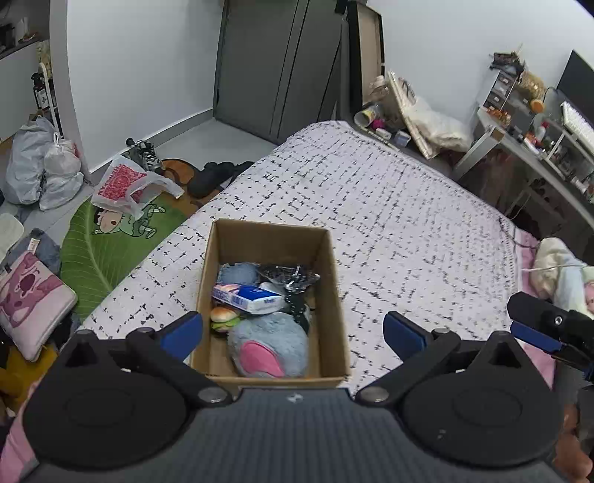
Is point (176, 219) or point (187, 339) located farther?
point (176, 219)

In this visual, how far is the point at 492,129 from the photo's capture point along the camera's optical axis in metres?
0.591

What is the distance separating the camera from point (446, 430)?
41 mm

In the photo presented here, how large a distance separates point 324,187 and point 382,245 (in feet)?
0.577

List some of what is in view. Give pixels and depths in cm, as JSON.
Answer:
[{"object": "bed", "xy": [408, 222], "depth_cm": 55.2}, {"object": "open cardboard box", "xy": [336, 297], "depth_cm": 30.8}, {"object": "white-and-blue tissue pack", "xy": [247, 298], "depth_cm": 29.9}, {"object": "dark crinkled bag", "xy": [290, 276], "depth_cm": 36.1}, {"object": "small burger toy", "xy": [223, 318], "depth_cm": 31.1}, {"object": "fluffy plush", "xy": [267, 345], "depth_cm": 27.0}]

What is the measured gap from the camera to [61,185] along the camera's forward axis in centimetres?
88.7

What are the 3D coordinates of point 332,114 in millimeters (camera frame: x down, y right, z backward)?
(-677, 196, -1282)

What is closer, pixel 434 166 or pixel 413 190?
pixel 413 190

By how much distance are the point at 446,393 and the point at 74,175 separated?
140.4 centimetres

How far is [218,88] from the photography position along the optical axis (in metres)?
1.477

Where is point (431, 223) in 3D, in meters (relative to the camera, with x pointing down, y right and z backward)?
(-0.057, 0.314, -0.572)

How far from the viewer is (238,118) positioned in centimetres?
156.2

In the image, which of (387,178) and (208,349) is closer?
(208,349)

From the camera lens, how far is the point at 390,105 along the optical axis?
885 millimetres

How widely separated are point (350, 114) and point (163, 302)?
2.865ft

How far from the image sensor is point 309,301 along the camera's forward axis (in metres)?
0.390

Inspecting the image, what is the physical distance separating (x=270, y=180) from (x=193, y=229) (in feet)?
0.647

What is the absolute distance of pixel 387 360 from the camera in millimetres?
353
